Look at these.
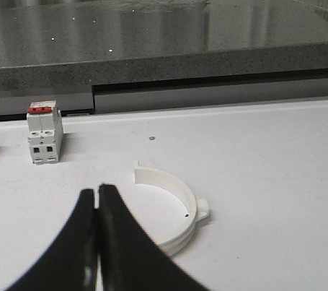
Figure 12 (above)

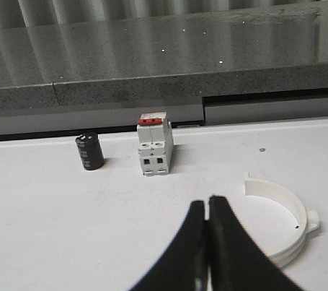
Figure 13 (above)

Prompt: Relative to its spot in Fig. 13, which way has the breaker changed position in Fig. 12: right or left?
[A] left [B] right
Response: [A] left

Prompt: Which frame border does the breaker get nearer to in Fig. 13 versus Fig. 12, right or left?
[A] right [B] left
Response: [A] right

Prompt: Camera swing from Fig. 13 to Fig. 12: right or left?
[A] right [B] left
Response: [A] right

